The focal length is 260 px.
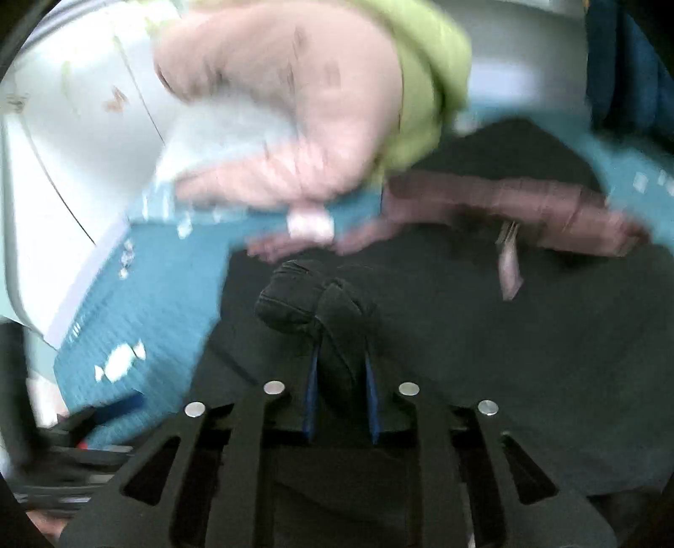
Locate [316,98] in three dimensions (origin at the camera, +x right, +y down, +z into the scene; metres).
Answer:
(-0.031, -0.269, 0.329)

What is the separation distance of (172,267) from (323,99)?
43.4 cm

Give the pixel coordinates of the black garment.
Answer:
(506, 337)

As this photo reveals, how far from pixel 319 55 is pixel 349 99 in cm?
8.8

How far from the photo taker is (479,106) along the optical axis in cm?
64.3

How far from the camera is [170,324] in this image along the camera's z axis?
0.379 metres

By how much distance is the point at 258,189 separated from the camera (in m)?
0.467

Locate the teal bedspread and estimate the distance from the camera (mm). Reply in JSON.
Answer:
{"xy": [139, 295], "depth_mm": 447}

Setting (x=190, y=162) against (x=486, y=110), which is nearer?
(x=190, y=162)

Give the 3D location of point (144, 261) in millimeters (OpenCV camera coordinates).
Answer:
(-473, -34, 517)

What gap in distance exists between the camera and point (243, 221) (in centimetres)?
50.0

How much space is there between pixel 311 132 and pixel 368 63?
15.4 cm

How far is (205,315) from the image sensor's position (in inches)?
14.70

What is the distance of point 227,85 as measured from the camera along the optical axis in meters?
0.373

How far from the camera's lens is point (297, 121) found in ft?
1.286

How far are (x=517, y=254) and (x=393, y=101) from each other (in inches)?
12.48

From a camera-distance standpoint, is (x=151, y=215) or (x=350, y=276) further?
(x=151, y=215)

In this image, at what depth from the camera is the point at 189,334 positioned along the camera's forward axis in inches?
14.08

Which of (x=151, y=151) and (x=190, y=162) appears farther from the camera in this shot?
(x=151, y=151)
